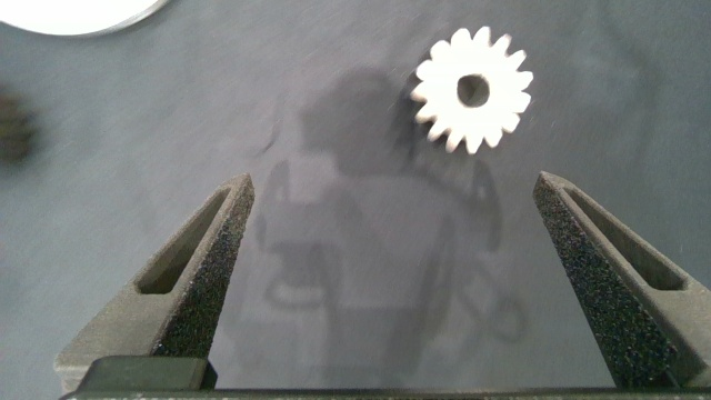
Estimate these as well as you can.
Tell me if the spot at (382,145) is nearer to the camera than 0.077 meters.
A) No
B) Yes
Answer: A)
Tell me if the spot at (553,125) is nearer to the camera than 0.28 meters.
A) Yes
B) No
Answer: A)
Tell me if the spot at (649,353) is nearer to the camera than 0.1 meters.
A) No
B) Yes
Answer: B)
Tell me if the spot at (661,291) is nearer to the camera than 0.03 meters.
A) No
B) Yes
Answer: A)
